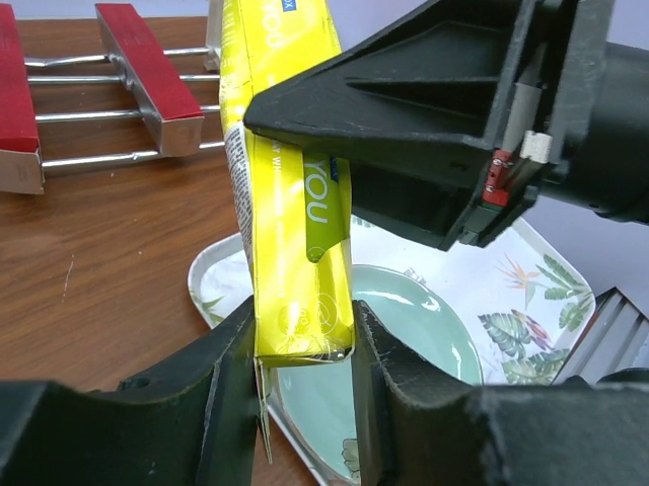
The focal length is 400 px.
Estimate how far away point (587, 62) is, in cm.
11.4
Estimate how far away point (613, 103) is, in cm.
12.3
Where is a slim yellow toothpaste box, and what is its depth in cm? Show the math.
Pixel: (291, 192)
Edge pixels: (232, 185), (349, 176)
Span in pixels = √((349 - 232)² + (185 - 176)²) = 117 px
True span ≈ 4.4 cm
Distance = focal length · true span / span in pixels = 400 · 4.4 / 117 = 15.0 cm
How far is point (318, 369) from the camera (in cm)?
33.8
